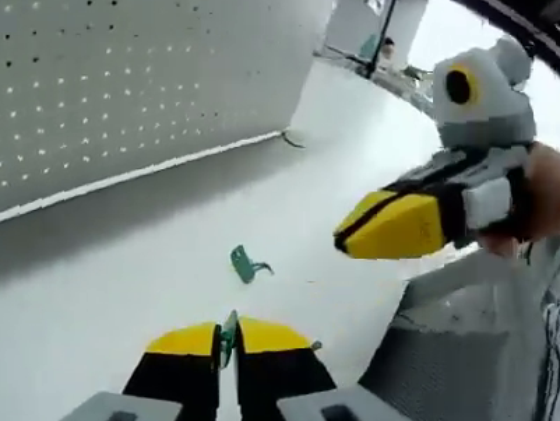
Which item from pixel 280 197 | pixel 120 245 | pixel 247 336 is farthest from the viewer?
pixel 280 197

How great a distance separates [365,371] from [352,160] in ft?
1.569

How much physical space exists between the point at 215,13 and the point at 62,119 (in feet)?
0.715

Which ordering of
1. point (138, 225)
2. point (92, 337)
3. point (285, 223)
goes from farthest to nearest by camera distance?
point (285, 223) > point (138, 225) > point (92, 337)

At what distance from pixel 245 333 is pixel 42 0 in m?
0.275

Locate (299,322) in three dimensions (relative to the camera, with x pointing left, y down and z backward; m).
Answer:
(-0.024, 0.119, -0.301)

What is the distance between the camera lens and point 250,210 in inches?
15.90

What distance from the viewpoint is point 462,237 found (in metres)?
0.131

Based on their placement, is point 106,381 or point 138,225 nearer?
point 106,381

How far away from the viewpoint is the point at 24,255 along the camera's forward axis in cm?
21.3

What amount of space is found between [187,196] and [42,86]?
0.231m

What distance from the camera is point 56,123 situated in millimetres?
222

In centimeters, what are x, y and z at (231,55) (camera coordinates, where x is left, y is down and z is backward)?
(6.1, -21.2, -36.1)

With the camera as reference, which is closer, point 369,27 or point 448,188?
point 448,188

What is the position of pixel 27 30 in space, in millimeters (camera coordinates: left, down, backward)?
(199, -146, -139)

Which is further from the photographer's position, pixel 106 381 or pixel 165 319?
pixel 165 319

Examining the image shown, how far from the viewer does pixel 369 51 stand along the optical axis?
75.96 inches

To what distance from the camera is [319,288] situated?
0.345 m

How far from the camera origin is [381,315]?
0.349m

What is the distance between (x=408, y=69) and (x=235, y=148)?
12.328 ft

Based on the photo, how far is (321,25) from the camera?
488 mm

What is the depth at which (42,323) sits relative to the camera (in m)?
0.182

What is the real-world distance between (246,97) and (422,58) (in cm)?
523.0
